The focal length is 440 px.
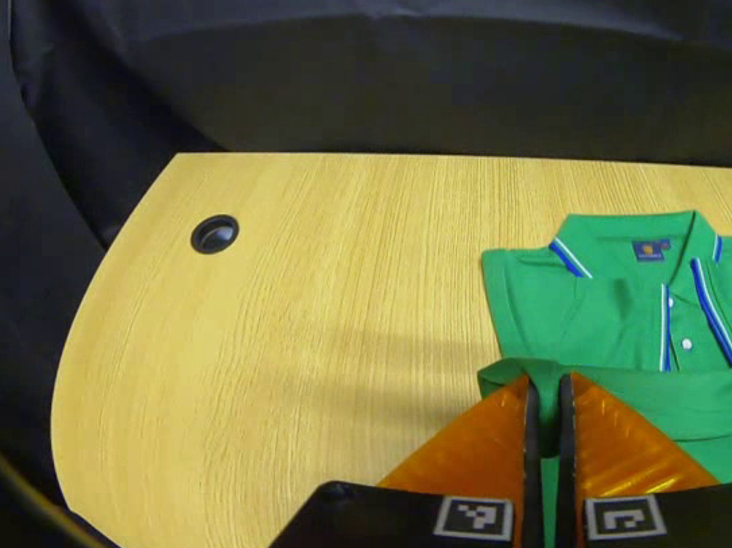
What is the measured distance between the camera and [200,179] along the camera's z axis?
484 millimetres

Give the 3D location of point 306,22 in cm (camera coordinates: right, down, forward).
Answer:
(-8.2, -25.6, 34.8)

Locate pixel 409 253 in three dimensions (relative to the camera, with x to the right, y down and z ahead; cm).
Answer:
(3.7, -2.0, 37.1)

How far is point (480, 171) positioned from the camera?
43.0cm

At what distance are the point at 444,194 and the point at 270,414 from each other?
0.921ft

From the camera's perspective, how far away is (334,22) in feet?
1.13

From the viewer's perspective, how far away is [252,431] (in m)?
0.29

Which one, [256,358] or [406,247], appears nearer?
[256,358]

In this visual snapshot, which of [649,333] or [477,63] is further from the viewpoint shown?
[477,63]

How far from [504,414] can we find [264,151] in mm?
464

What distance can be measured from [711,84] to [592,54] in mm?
143

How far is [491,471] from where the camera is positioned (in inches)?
3.57

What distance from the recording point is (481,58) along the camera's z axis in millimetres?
345

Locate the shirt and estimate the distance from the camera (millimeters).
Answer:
(641,310), 287 millimeters

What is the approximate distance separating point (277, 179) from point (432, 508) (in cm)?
43.7

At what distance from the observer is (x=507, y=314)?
0.31 m

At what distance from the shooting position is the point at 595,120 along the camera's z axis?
373 mm

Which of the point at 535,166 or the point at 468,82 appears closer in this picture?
the point at 468,82
